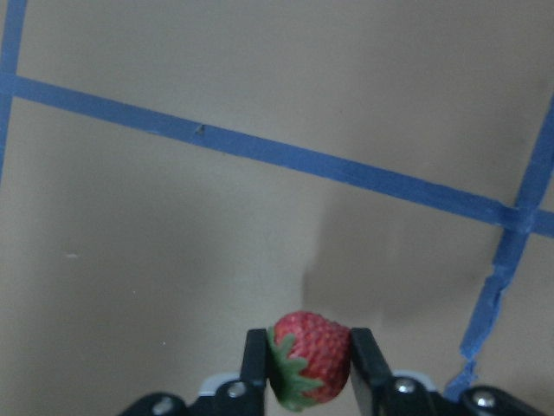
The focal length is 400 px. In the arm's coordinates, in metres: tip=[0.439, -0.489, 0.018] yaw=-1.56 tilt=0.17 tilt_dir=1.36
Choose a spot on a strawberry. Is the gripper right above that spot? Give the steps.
Strawberry: at (308, 344)
Going straight down, the gripper lands at: (308, 354)
Offset right in the image ≈ 0.002 m
Offset up in the image ≈ 0.013 m
Image right, in the arm's axes = (cos(yaw), sin(yaw)) = (cos(-1.56), sin(-1.56)) = (0.011, -1.000)
Image up, in the arm's axes = (-sin(yaw), cos(yaw)) = (1.000, 0.011)
Move = offset right × image right + offset up × image up = 0.002 × (0.011, -1.000) + 0.013 × (1.000, 0.011) = (0.013, -0.002) m
Target = tip + move = (0.439, -0.489) + (0.013, -0.002) = (0.452, -0.491) m
Length of the move = √(0.013² + (-0.002)²) = 0.013 m
Lined up (within 0.02 m)? 0.013 < 0.02, so yes
